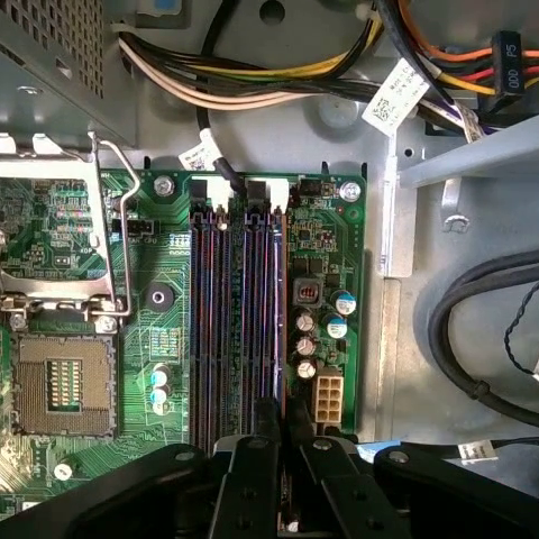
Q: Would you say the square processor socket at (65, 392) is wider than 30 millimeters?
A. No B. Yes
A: B. Yes
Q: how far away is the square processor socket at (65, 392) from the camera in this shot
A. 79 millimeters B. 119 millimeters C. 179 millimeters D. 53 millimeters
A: C. 179 millimeters
